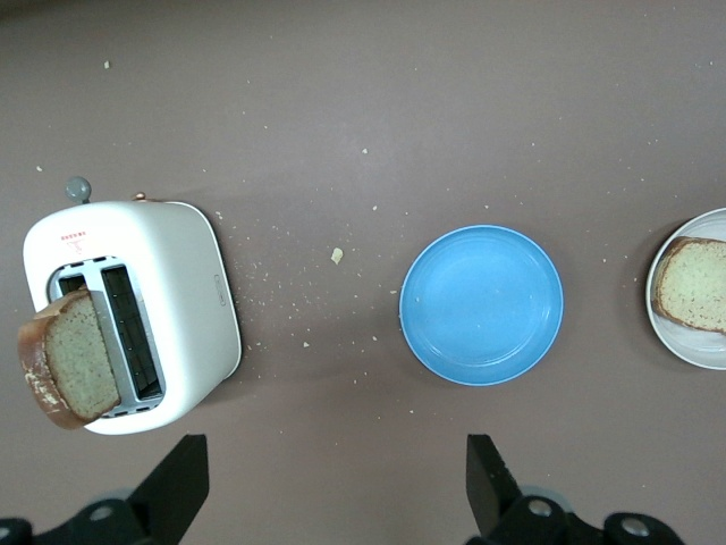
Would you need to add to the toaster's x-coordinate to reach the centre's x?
yes
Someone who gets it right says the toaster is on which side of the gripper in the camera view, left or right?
left
